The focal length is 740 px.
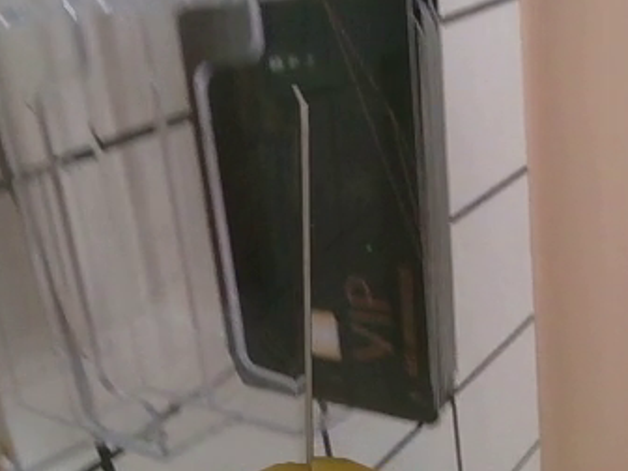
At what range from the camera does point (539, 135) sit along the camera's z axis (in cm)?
43.5

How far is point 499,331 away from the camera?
0.44 metres

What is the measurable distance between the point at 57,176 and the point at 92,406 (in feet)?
0.25

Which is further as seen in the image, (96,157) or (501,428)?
(501,428)

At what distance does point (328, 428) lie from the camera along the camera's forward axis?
33.2 centimetres

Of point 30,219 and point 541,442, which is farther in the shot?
point 541,442

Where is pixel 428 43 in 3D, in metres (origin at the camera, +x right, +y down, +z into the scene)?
(0.021, -0.035, 0.136)

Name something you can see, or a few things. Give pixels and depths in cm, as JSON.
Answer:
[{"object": "black card", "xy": [326, 262], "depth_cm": 15.7}]

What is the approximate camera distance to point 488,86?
0.39 metres

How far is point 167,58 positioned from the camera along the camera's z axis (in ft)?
0.78

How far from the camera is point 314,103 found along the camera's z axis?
144mm

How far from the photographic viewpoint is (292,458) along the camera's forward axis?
31.5 cm

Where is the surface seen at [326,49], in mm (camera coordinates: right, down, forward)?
(2, -35, 140)

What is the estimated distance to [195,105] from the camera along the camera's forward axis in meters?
0.15

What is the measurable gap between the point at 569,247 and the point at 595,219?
25mm

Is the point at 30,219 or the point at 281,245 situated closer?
the point at 281,245

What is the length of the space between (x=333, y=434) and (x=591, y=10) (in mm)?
262

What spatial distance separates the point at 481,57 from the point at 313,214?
0.26 meters
